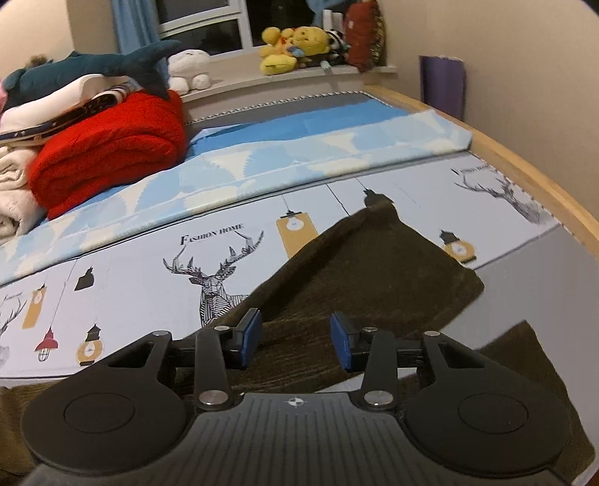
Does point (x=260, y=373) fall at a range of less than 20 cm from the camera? No
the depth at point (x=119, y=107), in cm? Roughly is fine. It's 68 cm away.
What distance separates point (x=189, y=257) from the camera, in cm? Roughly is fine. Somewhere near 47 cm.
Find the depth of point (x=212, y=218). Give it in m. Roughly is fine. 0.55 m.
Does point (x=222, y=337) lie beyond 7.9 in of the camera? No
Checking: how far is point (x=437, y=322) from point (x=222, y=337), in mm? ~299 mm
